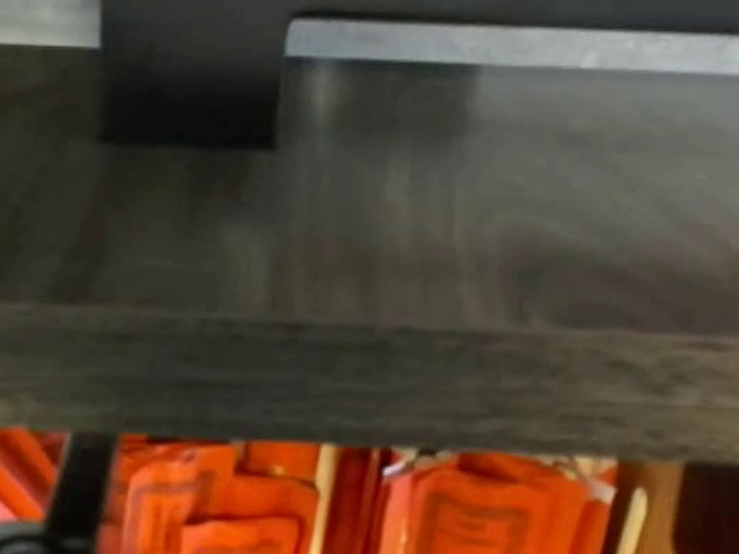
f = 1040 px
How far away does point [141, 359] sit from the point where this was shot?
approximately 10.8 cm
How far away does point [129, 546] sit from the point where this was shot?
approximately 21.9 cm
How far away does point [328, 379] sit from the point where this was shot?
approximately 11.2 cm
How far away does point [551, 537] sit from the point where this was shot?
approximately 22.6 cm
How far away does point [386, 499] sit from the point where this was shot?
approximately 21.9 cm
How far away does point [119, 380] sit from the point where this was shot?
approximately 10.9 cm
